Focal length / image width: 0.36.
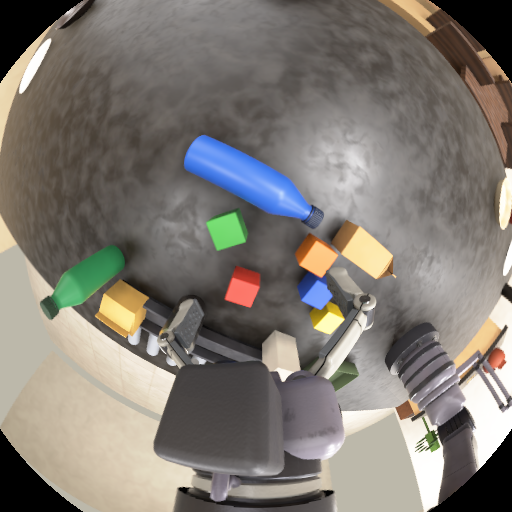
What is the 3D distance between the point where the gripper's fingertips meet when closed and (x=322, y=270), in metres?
0.168

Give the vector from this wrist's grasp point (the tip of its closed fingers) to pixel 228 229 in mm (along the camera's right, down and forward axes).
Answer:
(-40, -62, 119)

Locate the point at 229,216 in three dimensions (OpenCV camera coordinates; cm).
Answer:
(-3.5, -5.2, 23.9)

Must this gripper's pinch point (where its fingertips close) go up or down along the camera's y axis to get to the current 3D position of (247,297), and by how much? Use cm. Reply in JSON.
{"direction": "down", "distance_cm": 3.9}

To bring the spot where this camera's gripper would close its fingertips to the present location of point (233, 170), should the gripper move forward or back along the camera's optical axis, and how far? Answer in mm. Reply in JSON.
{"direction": "forward", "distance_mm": 78}

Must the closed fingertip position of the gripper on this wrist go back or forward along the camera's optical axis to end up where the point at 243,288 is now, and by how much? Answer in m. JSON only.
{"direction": "forward", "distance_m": 0.153}

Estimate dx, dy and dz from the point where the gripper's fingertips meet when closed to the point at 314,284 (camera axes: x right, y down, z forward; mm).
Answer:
(87, 17, 148)

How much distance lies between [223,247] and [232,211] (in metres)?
0.052

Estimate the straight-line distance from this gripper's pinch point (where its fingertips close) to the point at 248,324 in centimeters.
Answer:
26.6

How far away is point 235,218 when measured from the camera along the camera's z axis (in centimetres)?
23.9

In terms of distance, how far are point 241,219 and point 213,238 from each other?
0.162ft

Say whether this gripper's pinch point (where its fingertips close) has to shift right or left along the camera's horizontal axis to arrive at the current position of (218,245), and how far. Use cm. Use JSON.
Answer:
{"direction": "left", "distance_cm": 5.5}

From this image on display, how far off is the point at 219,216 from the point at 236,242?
0.043 meters

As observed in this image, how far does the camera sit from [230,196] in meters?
0.270

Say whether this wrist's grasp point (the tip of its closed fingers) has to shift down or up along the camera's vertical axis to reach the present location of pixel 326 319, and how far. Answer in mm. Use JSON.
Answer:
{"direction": "down", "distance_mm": 87}

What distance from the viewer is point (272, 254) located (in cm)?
30.5

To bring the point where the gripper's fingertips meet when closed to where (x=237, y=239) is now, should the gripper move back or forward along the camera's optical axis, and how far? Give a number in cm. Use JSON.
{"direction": "forward", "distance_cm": 12.4}

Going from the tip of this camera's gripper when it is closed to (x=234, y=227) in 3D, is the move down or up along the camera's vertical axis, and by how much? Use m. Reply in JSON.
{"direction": "up", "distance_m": 0.064}

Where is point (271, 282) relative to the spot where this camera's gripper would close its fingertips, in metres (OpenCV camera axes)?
(0.024, 0.020, 0.198)

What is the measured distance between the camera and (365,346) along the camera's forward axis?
398 mm
